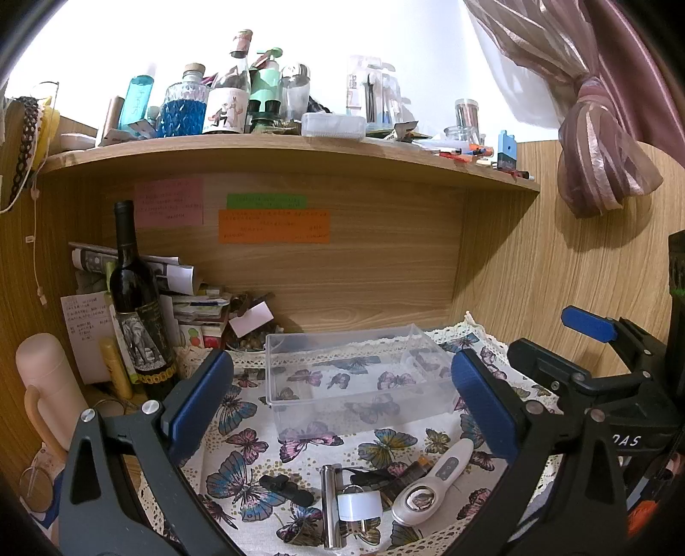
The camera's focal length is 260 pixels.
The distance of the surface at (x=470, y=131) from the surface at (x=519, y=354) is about 44.5 centimetres.
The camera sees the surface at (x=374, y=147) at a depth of 25.6 centimetres.
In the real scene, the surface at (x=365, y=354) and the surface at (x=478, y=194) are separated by 41.5 centimetres, point to point.
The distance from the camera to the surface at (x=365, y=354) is 47.9 centimetres.
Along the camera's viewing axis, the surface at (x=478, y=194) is 50.2 centimetres out.
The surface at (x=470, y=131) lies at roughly 39.7 centimetres from the camera.
